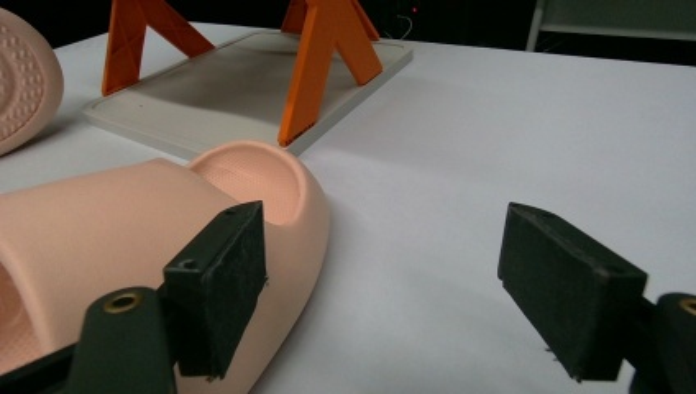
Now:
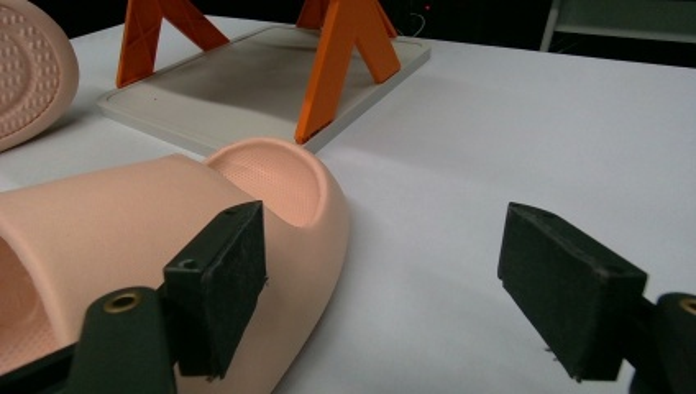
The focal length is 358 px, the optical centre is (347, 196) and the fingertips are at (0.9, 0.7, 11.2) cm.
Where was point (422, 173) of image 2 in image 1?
[404, 172]
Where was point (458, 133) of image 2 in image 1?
[441, 132]
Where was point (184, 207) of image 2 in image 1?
[165, 209]
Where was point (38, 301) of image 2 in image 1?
[22, 304]
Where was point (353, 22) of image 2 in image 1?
[333, 25]
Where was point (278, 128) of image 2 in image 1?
[261, 132]
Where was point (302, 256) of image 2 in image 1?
[283, 253]
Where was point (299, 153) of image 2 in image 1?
[280, 155]
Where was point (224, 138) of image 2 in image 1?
[208, 143]
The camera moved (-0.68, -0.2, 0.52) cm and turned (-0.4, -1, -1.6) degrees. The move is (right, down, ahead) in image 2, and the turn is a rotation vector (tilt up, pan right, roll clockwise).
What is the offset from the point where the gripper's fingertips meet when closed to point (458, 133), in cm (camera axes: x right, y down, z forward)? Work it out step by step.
Same point in image 1: (441, 132)
Lens distortion: small, but the shift is too small to rely on once the turn is undone
Depth by eye ~ 26.3 cm
Right of the camera = (x - centre x) * depth / focal length = (458 - 347) * 26.3 / 358 = 8.2 cm
Down from the camera = (y - centre y) * depth / focal length = (133 - 196) * 26.3 / 358 = -4.6 cm
Offset = (right, down, depth) - fingertips = (8.2, -4.6, 26.3) - (0.9, 0.7, 11.2) = (7.3, -5.3, 15.1) cm
If I closed now, would that point be between the fingertips? no
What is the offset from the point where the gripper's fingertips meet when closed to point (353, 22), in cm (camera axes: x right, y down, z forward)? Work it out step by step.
Same point in image 1: (333, 25)
Lens distortion: small
Without the rotation = (333, 25) rotated by (0.4, 1, 1.6) degrees = (344, 22)
Shift in x = 344 - 353 = -9 px, too small to triangulate
Depth by eye ~ 24.4 cm
Right of the camera = (x - centre x) * depth / focal length = (353 - 347) * 24.4 / 358 = 0.4 cm
Down from the camera = (y - centre y) * depth / focal length = (22 - 196) * 24.4 / 358 = -11.9 cm
Offset = (right, down, depth) - fingertips = (0.4, -11.9, 24.4) - (0.9, 0.7, 11.2) = (-0.5, -12.6, 13.2) cm
If I closed now, would that point be between the fingertips? no
